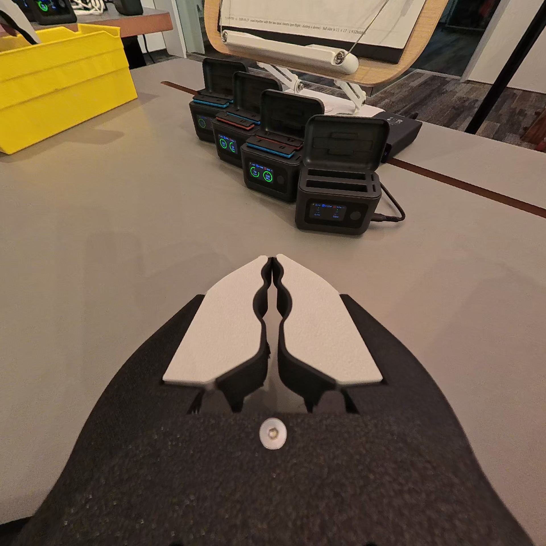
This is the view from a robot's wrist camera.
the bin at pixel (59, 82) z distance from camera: 363 millimetres
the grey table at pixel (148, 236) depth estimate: 244 millimetres
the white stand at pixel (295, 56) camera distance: 285 millimetres
